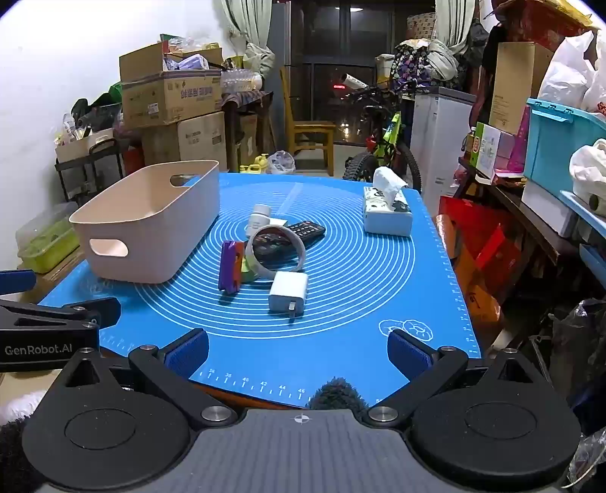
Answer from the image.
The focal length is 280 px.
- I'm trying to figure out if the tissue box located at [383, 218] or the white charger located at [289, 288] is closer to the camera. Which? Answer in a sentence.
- The white charger sits closer.
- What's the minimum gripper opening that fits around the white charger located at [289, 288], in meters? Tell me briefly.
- 0.046 m wide.
